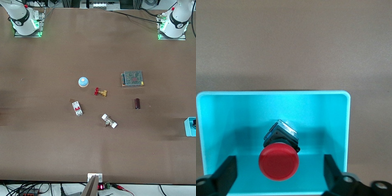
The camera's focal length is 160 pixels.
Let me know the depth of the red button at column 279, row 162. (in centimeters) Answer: about 14.1 cm
